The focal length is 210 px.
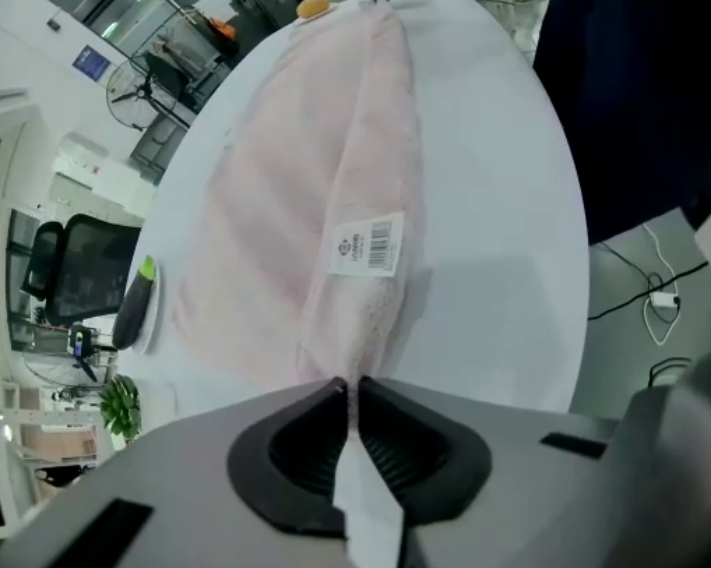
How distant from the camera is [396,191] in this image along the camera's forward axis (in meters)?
0.128

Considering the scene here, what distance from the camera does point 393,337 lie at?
11.0 centimetres

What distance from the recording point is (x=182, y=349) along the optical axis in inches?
7.30

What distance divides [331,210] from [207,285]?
0.494 feet

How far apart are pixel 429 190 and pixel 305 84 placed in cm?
22.5

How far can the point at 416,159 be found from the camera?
5.10 inches

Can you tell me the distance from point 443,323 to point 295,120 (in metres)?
0.225

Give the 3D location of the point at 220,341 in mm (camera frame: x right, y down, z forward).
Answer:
(-119, 52, 163)

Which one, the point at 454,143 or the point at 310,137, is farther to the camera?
the point at 310,137

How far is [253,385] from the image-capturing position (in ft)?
0.468

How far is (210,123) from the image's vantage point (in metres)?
0.317

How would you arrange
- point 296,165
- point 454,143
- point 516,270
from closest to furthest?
point 516,270
point 454,143
point 296,165

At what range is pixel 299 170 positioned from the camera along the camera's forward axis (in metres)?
0.155

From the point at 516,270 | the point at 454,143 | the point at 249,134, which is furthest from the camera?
the point at 249,134

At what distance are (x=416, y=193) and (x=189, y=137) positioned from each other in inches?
22.46

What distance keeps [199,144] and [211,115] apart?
110 millimetres

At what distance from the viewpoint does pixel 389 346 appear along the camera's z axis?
110 mm

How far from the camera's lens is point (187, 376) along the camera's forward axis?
0.175 meters

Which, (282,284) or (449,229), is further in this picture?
(282,284)

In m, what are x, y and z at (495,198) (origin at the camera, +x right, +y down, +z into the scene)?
(0.084, -0.051, 0.108)

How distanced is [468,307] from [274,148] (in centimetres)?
21.6

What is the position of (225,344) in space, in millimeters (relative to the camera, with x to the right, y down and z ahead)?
(-111, 53, 160)

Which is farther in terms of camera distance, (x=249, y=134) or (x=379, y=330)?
(x=249, y=134)
